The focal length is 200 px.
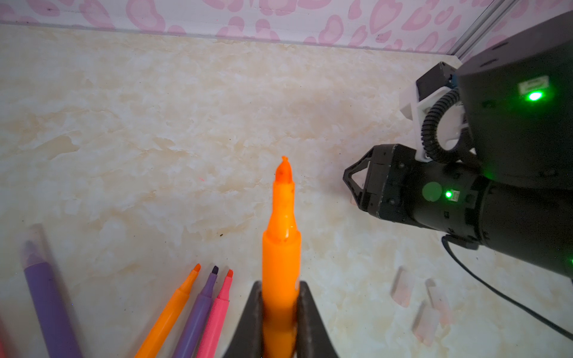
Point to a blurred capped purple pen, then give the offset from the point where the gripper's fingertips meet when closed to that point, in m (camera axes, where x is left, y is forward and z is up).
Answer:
[46, 294], offset (0.200, 0.079, -0.043)

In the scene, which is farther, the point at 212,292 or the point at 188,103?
the point at 188,103

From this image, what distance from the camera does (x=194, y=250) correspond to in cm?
21.9

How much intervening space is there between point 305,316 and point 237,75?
36.5 centimetres

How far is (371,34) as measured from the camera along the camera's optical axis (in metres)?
0.490

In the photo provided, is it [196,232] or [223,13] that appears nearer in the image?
[196,232]

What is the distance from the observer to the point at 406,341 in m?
0.221

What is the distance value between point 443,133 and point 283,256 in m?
0.174

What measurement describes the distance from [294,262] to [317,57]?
448mm

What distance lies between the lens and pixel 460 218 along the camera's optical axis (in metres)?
0.141

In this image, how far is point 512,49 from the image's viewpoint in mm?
94

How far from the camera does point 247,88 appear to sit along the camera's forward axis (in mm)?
343

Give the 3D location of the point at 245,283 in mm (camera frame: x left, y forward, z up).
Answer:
(36, 215, -105)

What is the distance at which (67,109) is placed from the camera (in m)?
0.263

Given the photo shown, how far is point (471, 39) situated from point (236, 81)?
0.655m

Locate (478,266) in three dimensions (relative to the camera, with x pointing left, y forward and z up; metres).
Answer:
(-0.278, 0.279, -0.115)

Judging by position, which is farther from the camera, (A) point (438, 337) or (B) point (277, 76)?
(B) point (277, 76)

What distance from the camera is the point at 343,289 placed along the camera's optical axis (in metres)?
0.232

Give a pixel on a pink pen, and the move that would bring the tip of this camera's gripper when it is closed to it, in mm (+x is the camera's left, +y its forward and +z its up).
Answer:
[218,308], offset (56, 96, -64)
